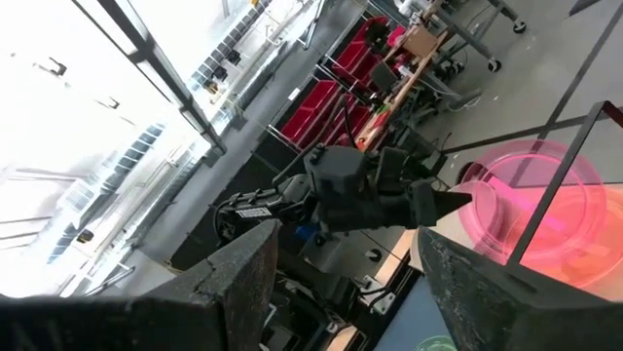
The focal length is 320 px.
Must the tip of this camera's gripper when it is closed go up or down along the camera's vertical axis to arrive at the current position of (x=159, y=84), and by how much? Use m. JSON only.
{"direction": "up", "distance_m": 0.754}

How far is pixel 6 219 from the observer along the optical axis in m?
2.840

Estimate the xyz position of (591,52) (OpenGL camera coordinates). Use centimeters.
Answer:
(185.1, 83.0, -207.4)

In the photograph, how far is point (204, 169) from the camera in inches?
178.19

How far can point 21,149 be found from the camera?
251.3 cm

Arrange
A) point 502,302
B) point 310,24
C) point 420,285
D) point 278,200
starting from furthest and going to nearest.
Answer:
1. point 310,24
2. point 420,285
3. point 278,200
4. point 502,302

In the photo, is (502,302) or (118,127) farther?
(118,127)

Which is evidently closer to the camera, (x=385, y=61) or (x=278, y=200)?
(x=278, y=200)

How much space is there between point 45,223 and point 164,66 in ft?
7.769

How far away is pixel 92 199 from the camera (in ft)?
10.899

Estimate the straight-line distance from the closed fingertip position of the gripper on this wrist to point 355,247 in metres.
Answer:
3.243

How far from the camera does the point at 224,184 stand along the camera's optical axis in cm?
450.6

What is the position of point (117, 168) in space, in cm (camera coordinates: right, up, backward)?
(-217.9, 10.3, -349.5)

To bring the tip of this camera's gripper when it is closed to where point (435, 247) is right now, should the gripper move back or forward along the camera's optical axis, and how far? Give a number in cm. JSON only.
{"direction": "back", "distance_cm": 1.9}

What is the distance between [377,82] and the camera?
144.24 inches

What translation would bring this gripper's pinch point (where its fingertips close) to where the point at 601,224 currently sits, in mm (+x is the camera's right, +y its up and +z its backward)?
(332, -38, -262)

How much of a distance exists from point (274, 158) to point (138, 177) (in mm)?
1773

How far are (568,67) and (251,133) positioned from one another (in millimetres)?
3598

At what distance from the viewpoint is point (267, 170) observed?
454.6 centimetres

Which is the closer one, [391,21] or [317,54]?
[391,21]

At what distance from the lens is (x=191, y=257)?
14.467ft

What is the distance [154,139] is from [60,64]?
1571 mm

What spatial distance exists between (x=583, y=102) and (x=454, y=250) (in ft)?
7.864

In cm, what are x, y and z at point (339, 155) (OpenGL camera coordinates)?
(3.4, 2.8, -40.1)

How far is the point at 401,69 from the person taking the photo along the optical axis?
10.617ft

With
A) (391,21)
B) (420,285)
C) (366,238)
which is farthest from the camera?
(391,21)

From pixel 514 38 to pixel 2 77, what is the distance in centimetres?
440.0
